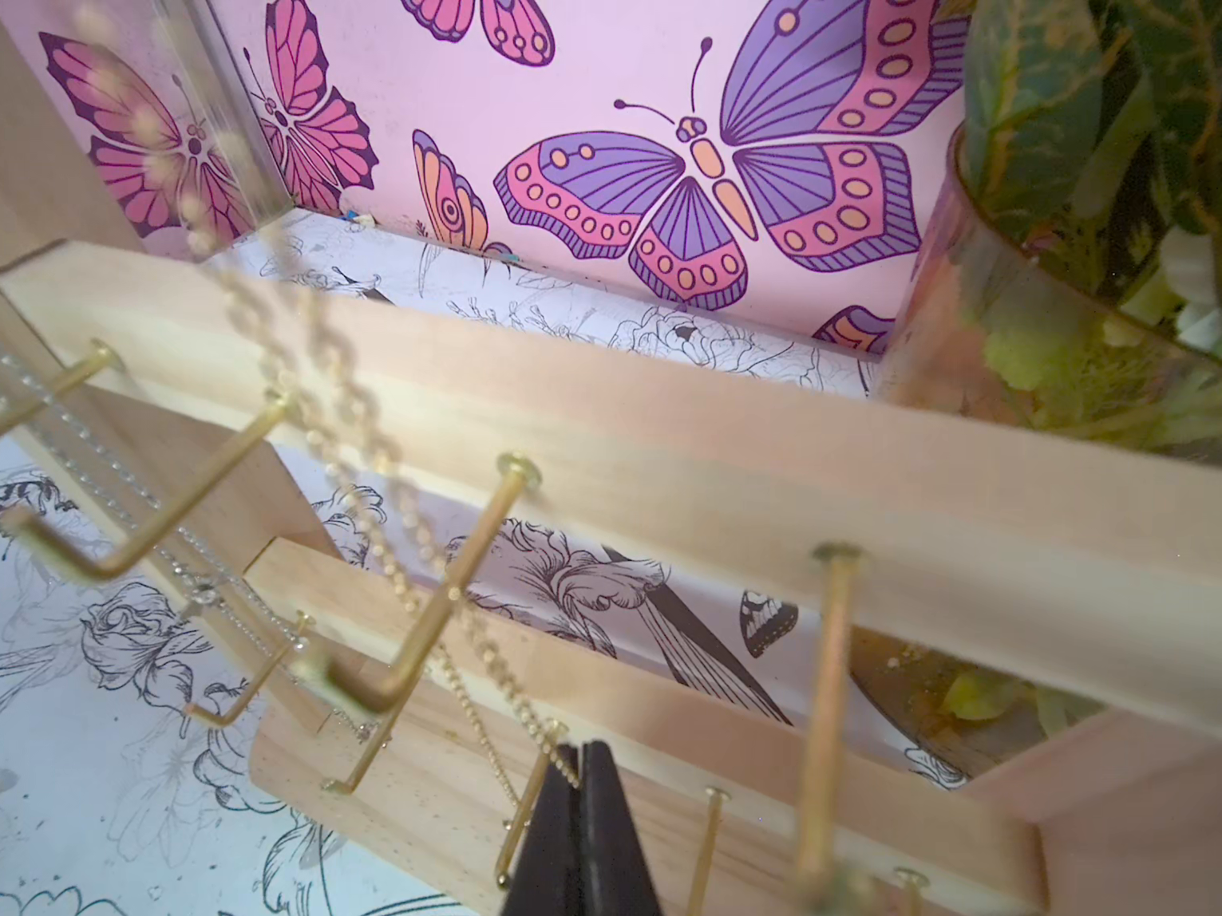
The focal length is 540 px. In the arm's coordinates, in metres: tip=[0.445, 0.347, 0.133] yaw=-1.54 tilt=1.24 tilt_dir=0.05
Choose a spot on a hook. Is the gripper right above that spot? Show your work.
Hook: pixel (67, 381)
Spot straight below the gripper: (604, 897)
Error right in the image ~ -0.081 m
Error up in the image ~ 0.041 m
Image right, in the arm's axes = (cos(yaw), sin(yaw)) = (cos(-1.54), sin(-1.54)) = (0.031, -1.000)
Image up, in the arm's axes = (-sin(yaw), cos(yaw)) = (1.000, 0.031)
Move = error right * image right + error up * image up = -0.081 * (0.031, -1.000) + 0.041 * (1.000, 0.031) = (0.038, 0.082) m
Target = tip + move = (0.445, 0.347) + (0.038, 0.082) = (0.483, 0.429) m
Length of the move = sqrt(0.038**2 + 0.082**2) = 0.090 m
Lined up (within 0.02 m)? 0.090 >= 0.02, so no
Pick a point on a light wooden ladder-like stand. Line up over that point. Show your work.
Light wooden ladder-like stand: pixel (1152, 583)
Spot straight below the gripper: (604, 897)
Error right in the image ~ 0.054 m
Error up in the image ~ -0.004 m
Image right, in the arm's axes = (cos(yaw), sin(yaw)) = (cos(-1.54), sin(-1.54)) = (0.031, -1.000)
Image up, in the arm's axes = (-sin(yaw), cos(yaw)) = (1.000, 0.031)
Move = error right * image right + error up * image up = 0.054 * (0.031, -1.000) + (-0.004) * (1.000, 0.031) = (-0.002, -0.054) m
Target = tip + move = (0.445, 0.347) + (-0.002, -0.054) = (0.443, 0.293) m
Length of the move = sqrt((-0.002)**2 + (-0.054)**2) = 0.054 m
Lined up to begin with (within 0.02 m)? 0.054 >= 0.02, so no
